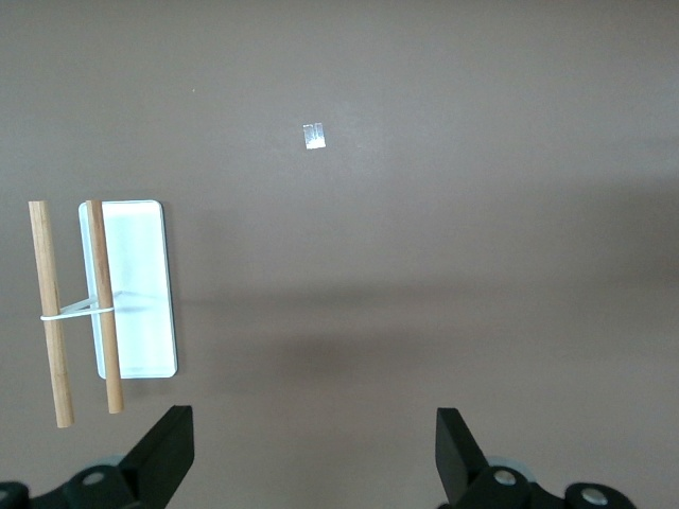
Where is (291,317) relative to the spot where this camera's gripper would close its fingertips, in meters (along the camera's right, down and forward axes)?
(-0.060, 0.017, 0.394)

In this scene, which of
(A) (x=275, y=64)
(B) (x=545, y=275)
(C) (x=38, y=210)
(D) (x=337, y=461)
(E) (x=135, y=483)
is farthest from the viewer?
(D) (x=337, y=461)

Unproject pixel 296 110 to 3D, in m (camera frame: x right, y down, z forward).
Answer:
(-0.059, -0.189, 0.523)

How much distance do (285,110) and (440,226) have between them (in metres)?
0.250

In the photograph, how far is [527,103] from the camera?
1.709ft

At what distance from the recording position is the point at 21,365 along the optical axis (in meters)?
0.568

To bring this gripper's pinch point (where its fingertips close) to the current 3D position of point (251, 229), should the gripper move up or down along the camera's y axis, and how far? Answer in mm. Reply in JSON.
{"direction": "up", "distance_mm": 101}

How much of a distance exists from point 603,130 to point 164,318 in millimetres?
627

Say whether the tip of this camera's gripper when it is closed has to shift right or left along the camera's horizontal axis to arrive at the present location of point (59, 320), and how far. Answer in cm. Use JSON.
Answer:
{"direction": "left", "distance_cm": 28.4}

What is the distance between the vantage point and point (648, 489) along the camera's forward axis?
587 mm

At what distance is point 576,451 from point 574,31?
1.857 feet

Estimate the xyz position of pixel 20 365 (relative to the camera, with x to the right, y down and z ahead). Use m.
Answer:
(-0.449, 0.148, 0.568)

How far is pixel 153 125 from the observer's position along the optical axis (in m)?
0.526

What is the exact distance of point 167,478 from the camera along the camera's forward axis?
0.128m

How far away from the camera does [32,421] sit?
0.580 m

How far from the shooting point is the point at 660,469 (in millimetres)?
584

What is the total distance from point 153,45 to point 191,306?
339 mm

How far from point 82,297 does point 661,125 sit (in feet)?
2.618

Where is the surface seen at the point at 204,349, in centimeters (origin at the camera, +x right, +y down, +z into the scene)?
(-19.1, 12.4, 56.5)

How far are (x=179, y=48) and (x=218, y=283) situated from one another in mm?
304

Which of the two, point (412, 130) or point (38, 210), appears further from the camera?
point (412, 130)

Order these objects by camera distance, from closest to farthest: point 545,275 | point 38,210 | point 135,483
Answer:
point 135,483, point 38,210, point 545,275

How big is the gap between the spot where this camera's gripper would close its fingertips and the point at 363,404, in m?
0.436

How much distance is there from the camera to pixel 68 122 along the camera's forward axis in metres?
0.526

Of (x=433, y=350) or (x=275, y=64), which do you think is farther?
(x=433, y=350)

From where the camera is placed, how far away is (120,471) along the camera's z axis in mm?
111

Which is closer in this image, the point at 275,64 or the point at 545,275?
the point at 275,64
